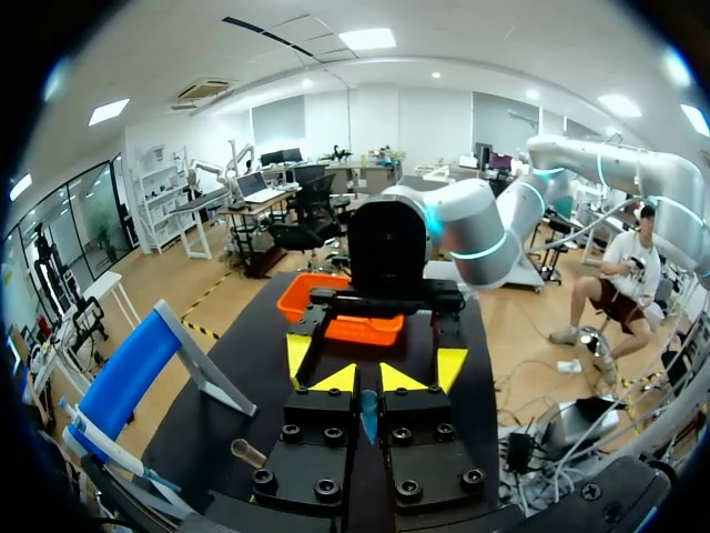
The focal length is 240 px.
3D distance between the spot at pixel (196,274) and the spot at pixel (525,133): 21 ft.
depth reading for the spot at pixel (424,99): 12 ft.
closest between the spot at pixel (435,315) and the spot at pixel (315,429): The spot at pixel (315,429).
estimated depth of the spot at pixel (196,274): 8 ft.
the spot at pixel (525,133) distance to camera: 11 ft.
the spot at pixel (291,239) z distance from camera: 6 ft.
